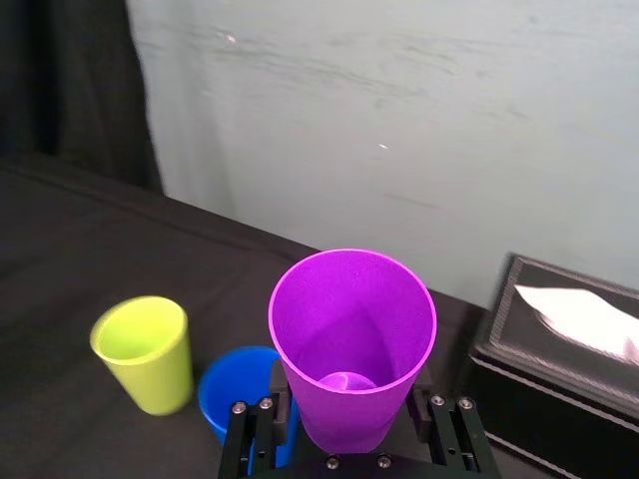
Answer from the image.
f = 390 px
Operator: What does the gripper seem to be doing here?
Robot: It seems to be picking up or moving a cup, perhaps to stack it with the others.
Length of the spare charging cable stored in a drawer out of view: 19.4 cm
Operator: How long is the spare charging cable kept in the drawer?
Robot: The spare charging cable is 19.4 cm long.
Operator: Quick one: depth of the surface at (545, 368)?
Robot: about 0.251 m
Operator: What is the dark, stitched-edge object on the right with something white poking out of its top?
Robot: A tissue box
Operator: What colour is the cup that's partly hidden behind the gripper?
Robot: Blue
